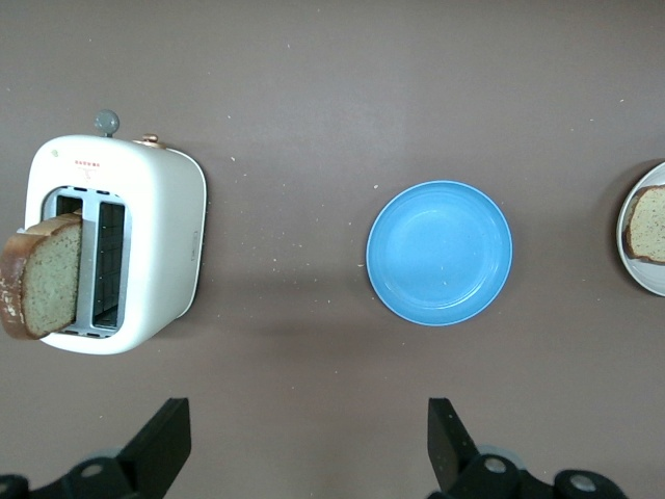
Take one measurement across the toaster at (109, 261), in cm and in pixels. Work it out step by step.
Real size ~ 21.6 cm
Edge pixels: (101, 353), (122, 140)
Size in pixels = sqrt((122 - 101)**2 + (353 - 140)**2) = 214 px
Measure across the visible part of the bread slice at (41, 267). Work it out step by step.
Real size ~ 10.4 cm
Edge pixels: (41, 222), (41, 337)
Size in pixels = 337 - 222 = 115 px
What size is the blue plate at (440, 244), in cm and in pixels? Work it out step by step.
Real size ~ 19.7 cm
Edge pixels: (367, 253), (511, 253)
Size in pixels = 511 - 367 = 144 px
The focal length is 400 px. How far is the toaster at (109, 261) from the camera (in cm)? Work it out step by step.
Distance = focal length * real size / size in pixels = 400 * 21.6 / 214 = 40.4 cm
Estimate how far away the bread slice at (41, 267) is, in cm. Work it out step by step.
Distance = focal length * real size / size in pixels = 400 * 10.4 / 115 = 36.2 cm
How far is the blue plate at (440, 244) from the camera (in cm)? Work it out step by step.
Distance = focal length * real size / size in pixels = 400 * 19.7 / 144 = 54.7 cm
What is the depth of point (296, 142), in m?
0.54
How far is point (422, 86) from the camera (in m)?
0.53
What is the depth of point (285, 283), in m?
0.57
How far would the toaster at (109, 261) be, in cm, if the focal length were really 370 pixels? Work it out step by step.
Distance = focal length * real size / size in pixels = 370 * 21.6 / 214 = 37.3 cm
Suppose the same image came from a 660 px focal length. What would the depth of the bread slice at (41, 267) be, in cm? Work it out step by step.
Distance = focal length * real size / size in pixels = 660 * 10.4 / 115 = 59.7 cm
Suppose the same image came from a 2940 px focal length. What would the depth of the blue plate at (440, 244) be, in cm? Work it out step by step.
Distance = focal length * real size / size in pixels = 2940 * 19.7 / 144 = 402.2 cm
